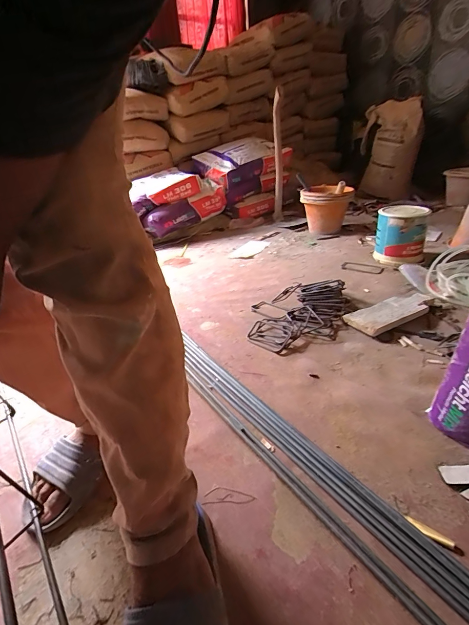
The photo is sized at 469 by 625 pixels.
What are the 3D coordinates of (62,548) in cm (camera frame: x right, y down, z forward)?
(-24.3, 33.5, 47.2)

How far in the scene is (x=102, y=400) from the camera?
0.305 meters

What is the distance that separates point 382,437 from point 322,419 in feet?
0.349

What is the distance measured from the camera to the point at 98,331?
0.909ft

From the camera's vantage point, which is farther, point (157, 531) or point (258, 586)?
point (258, 586)

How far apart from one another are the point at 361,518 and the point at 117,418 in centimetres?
38.1

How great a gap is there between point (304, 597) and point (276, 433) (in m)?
0.246

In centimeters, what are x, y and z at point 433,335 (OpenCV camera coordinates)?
(52.2, 5.9, 87.3)

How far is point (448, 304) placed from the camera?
1.047m

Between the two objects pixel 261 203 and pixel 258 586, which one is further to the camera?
pixel 261 203

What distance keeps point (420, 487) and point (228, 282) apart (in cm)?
94.7

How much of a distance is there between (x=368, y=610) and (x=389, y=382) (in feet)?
1.416

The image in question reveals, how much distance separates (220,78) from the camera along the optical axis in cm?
225.8

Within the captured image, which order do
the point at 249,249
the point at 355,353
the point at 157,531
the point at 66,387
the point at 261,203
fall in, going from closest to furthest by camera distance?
the point at 157,531, the point at 66,387, the point at 355,353, the point at 249,249, the point at 261,203

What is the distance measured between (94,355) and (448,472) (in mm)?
548

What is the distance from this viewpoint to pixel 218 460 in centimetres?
58.7

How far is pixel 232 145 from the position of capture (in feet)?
7.432

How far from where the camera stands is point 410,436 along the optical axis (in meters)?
0.594

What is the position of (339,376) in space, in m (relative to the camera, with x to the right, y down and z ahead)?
(0.239, 0.146, 0.762)

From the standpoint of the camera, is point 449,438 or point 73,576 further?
point 449,438

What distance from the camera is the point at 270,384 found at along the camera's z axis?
74.9 centimetres

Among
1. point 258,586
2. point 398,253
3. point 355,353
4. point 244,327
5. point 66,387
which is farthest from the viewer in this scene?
point 398,253

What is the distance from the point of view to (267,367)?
0.817 metres
